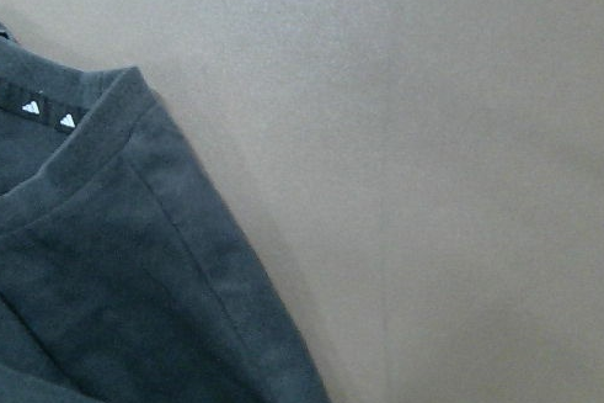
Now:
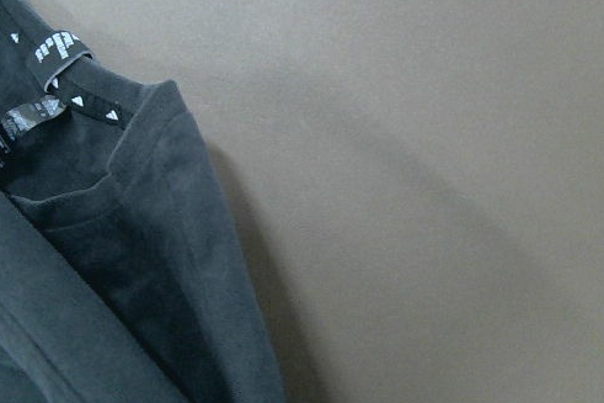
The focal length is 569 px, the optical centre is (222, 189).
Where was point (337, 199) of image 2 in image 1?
[490, 222]
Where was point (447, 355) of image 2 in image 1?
out of view
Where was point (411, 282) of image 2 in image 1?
out of view
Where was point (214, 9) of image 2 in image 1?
out of view
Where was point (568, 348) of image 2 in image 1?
out of view
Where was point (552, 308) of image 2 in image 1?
out of view
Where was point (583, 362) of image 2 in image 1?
out of view
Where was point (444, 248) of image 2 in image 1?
out of view
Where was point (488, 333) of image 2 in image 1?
out of view
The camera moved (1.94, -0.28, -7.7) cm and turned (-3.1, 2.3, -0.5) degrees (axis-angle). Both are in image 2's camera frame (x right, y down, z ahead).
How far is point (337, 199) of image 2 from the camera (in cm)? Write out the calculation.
Same point in image 1: (490, 222)
Lens distortion: small
Corrected for the turn = (490, 222) rotated by (3.1, -2.3, 0.5) degrees = (462, 193)
Parallax in x = 462 - 337 = 125 px
Pixels from centre = 462 - 222 = 240 px
Depth = (focal length · move right - pixels from centre · move ahead) / parallax = (569 · 1.94 - 240 · (-7.7)) / 125 = (1103.86 - (-1848)) / 125 = 2951.86 / 125 = 23.6 cm
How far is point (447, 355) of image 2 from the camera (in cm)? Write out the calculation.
Same point in image 1: out of view, so can't triangulate
Depth by eye ≈ 21.5 cm
